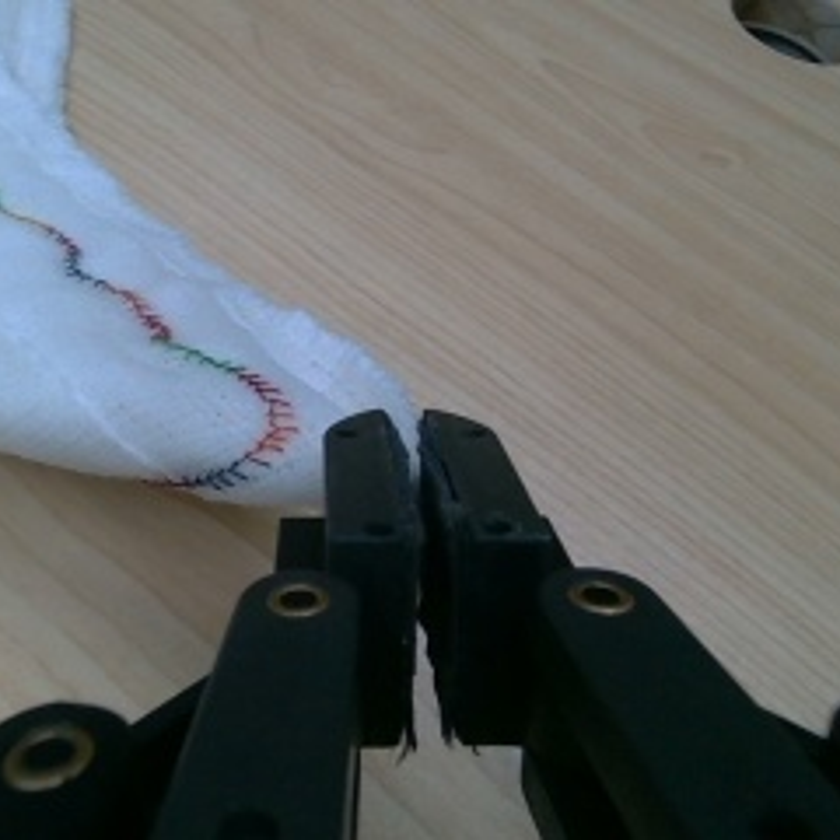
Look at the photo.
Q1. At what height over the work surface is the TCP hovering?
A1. 4.2 cm.

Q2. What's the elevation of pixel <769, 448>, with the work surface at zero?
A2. 0.0 cm.

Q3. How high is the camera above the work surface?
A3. 14.0 cm.

